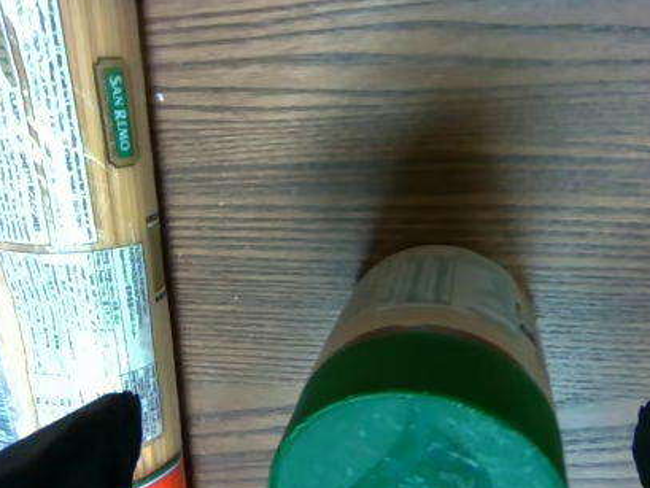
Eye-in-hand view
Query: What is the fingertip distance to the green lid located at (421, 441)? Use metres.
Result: It's 0.008 metres.
